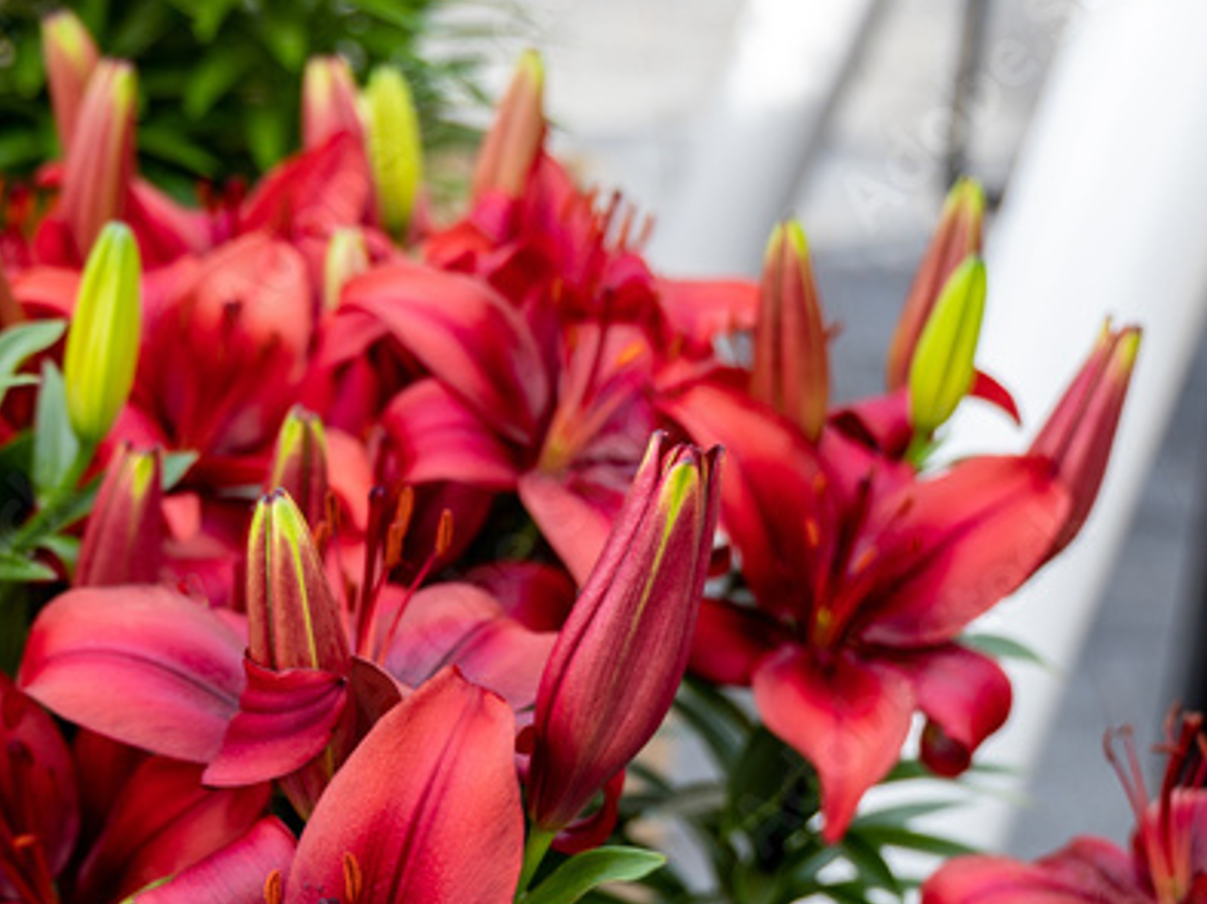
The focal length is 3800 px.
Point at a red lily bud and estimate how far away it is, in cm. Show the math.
Position in the image: (623, 635)
Edge pixels: (549, 828), (693, 452)
Size in the image = √((693 - 549)² + (828 - 452)²) = 403 px
Real size ≈ 9.3 cm
Distance from the camera = focal length · real size / size in the image = 3800 · 9.3 / 403 = 87.7 cm
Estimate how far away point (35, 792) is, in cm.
95.5
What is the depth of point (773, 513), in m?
0.999
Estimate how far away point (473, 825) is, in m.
0.850
